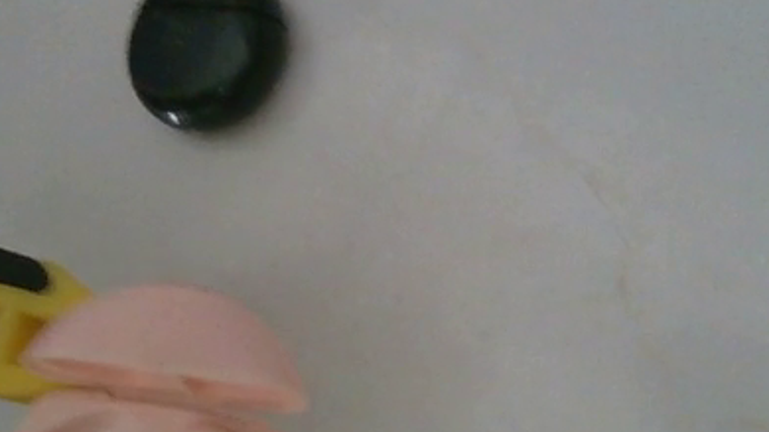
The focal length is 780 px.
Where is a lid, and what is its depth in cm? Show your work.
Position in the image: (170, 344)
Edge pixels: (46, 328), (290, 359)
Size in pixels = √((290 − 46)² + (359 − 328)²) = 246 px
Physical size ≈ 4.0 cm
Depth = focal length × physical size ÷ size in pixels = 780 × 4.0 ÷ 246 = 12.7 cm
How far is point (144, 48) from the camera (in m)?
0.223
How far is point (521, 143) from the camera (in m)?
0.192
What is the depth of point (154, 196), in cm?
23.9
